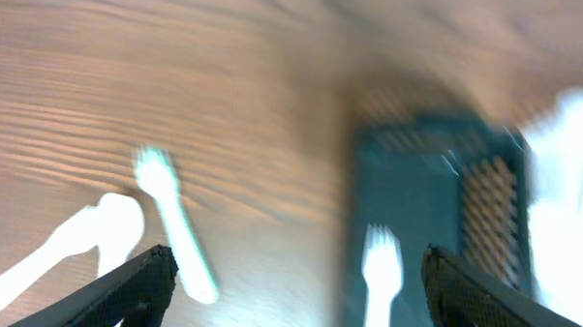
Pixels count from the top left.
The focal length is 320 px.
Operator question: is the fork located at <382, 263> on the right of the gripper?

yes

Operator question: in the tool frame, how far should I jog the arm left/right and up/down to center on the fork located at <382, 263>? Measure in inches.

right by 3.2 in, then down by 5.9 in

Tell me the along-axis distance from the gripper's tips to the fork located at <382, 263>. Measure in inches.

5.8 in

